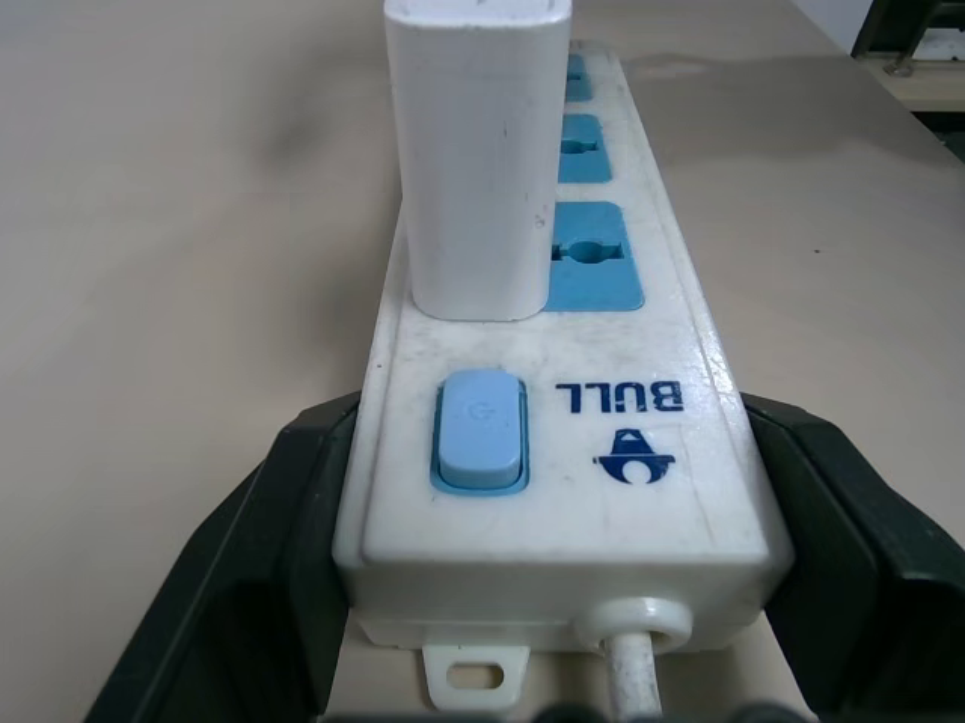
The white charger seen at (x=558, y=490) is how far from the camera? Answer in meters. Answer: 0.077 meters
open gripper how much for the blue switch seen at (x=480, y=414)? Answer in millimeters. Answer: 12 millimeters
